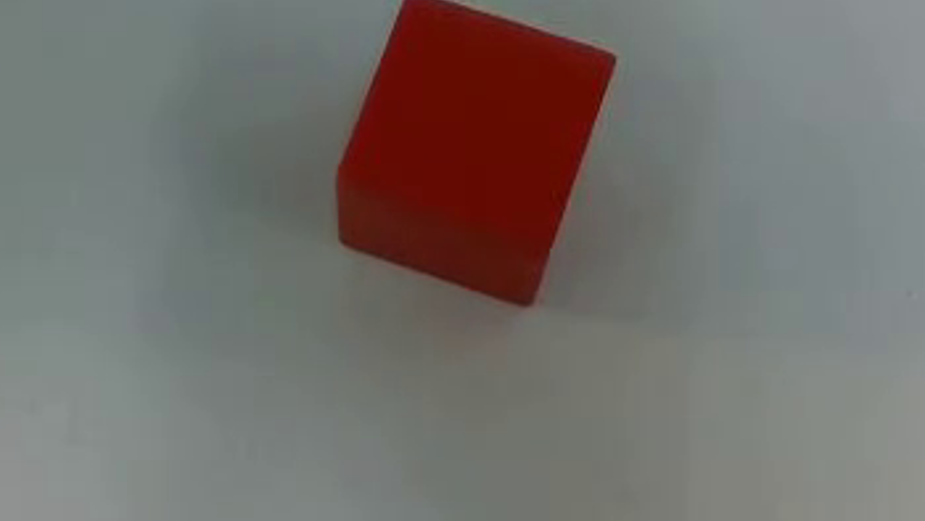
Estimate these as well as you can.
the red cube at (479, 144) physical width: 4.9 cm.
